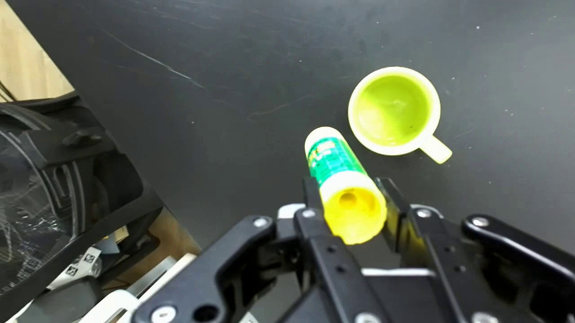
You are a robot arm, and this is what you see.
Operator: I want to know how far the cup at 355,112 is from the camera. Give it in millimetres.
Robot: 346 millimetres.
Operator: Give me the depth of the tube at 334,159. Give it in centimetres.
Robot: 18.6 centimetres.
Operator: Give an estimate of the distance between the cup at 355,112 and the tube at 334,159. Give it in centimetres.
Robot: 17.3 centimetres.
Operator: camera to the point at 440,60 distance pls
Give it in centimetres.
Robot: 39.2 centimetres.
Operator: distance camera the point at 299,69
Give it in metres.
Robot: 0.435 metres.
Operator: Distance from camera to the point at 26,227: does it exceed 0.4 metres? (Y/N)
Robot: Y.
